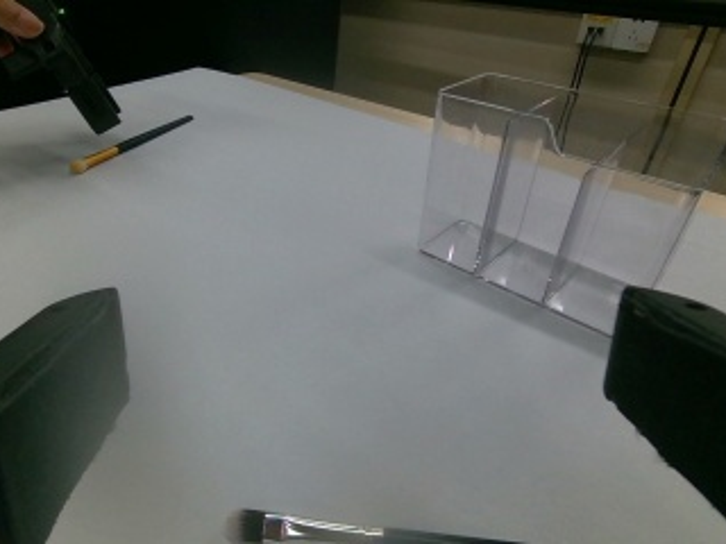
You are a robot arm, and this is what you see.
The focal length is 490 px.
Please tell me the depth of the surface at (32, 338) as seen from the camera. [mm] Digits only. 63
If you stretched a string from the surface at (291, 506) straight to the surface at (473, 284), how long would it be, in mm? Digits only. 168
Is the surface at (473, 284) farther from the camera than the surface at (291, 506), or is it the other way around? surface at (473, 284)
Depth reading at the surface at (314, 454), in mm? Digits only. 193
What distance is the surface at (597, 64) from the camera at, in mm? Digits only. 1391
